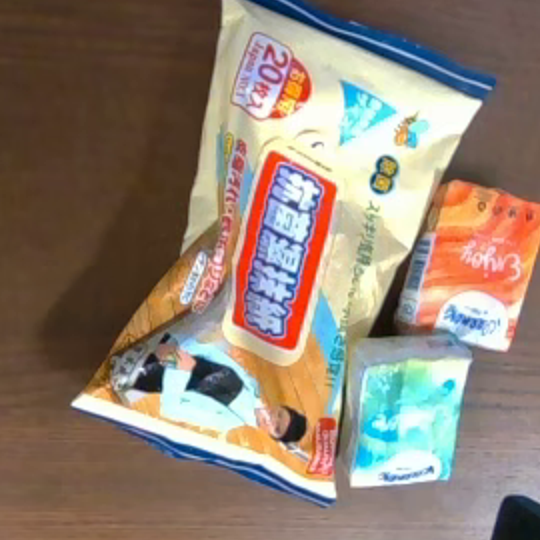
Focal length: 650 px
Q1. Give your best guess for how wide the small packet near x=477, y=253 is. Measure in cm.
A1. Maybe 5.7 centimeters.

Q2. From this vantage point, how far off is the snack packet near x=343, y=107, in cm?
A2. The snack packet near x=343, y=107 sits about 30.0 centimeters away.

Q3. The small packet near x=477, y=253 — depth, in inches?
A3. Looks like 12.3 inches.

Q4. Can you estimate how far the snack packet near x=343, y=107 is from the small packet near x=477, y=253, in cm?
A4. Looks like 9.6 centimeters.

